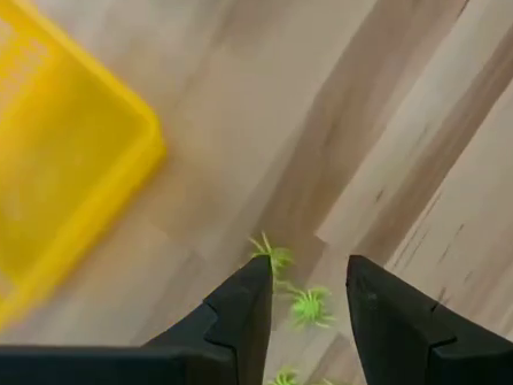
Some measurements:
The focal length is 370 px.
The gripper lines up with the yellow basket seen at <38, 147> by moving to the left.
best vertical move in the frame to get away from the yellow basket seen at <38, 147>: down
